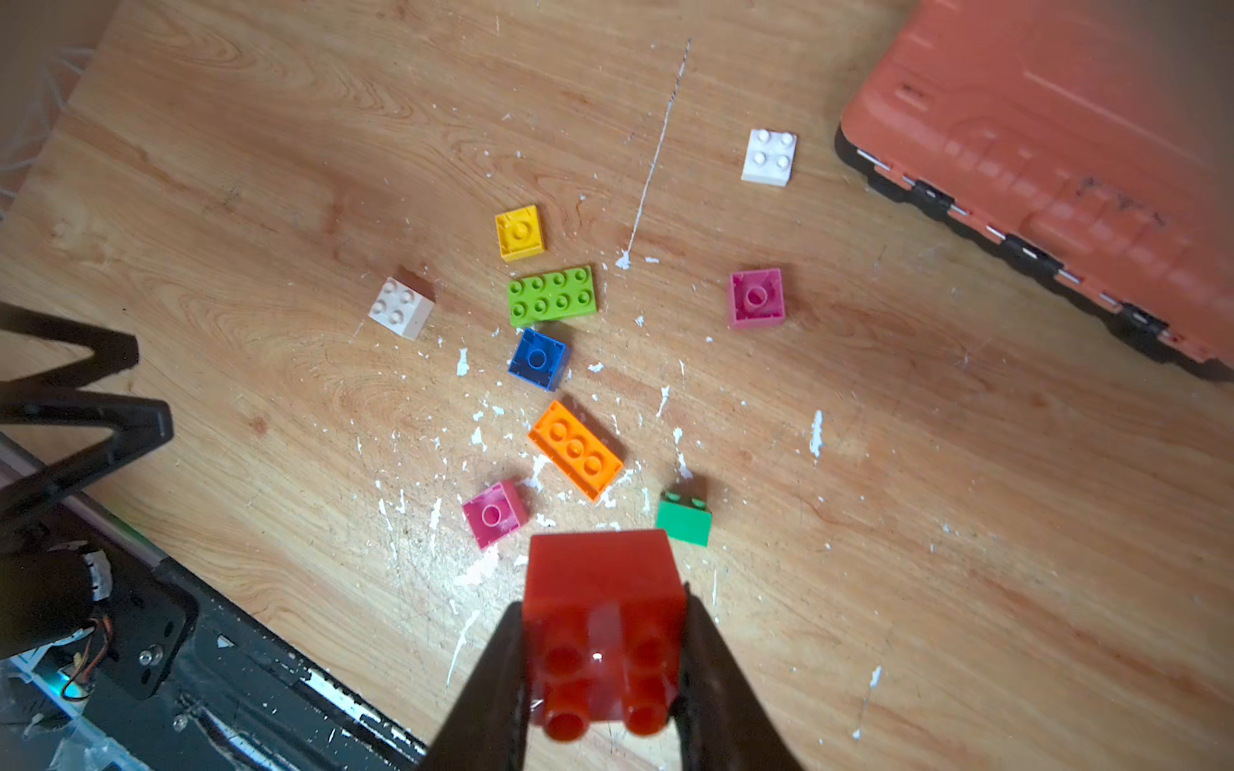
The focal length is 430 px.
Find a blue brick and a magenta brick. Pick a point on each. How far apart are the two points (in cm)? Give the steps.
Blue brick: pixel (542, 354), depth ≈ 30.4 cm
Magenta brick: pixel (756, 287), depth ≈ 28.4 cm
Difference across the image ≈ 14.9 cm
Depth difference = 30.4 - 28.4 = 2.0 cm
Total distance = √(difference across the image² + depth difference²) = √(14.9² + 2.0²) = 15.0 cm
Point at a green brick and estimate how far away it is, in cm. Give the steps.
Pixel: (554, 295)
Opposite edges: (509, 305), (593, 288)
Size in the image = √((593 - 509)² + (305 - 288)²) = 86 px
True size ≈ 6.2 cm
Distance from the camera = focal length × true size / size in the image = 430 × 6.2 / 86 = 31.0 cm
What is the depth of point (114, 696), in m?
0.33
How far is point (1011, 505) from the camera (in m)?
0.27
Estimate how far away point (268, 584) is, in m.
0.33
